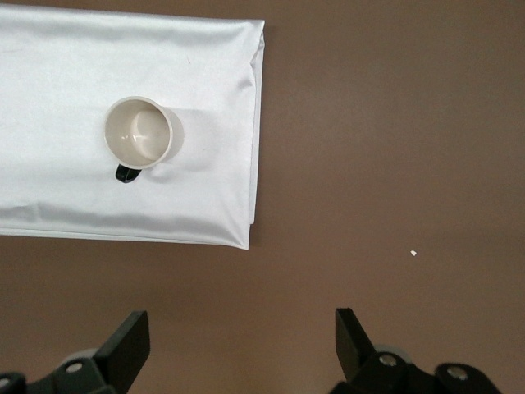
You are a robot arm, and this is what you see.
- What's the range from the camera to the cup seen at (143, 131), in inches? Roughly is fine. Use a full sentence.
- The depth of the cup seen at (143, 131) is 20 in.
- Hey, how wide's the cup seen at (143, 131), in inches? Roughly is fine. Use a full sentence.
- Measured across, the cup seen at (143, 131) comes to 4 in.
